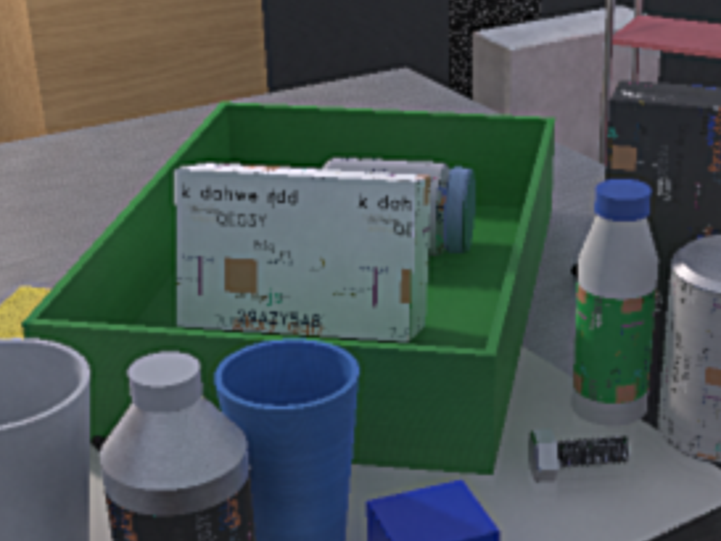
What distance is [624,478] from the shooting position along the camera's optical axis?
74.8cm

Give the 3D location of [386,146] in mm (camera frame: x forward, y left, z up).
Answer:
(1092, -21, 95)

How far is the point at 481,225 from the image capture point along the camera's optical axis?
1061 millimetres

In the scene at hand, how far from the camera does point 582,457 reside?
2.444 ft

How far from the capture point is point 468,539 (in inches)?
25.55

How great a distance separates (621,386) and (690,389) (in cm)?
5.2

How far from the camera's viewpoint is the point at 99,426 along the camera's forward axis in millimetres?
795

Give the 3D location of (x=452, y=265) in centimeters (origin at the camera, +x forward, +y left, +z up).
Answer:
(99.8, -6.6, 0.4)

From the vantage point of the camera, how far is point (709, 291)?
2.350 ft

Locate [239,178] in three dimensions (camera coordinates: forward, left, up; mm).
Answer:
(864, 73, 55)

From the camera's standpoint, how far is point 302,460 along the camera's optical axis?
653 mm

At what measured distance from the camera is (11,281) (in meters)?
1.005

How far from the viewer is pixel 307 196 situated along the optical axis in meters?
0.857
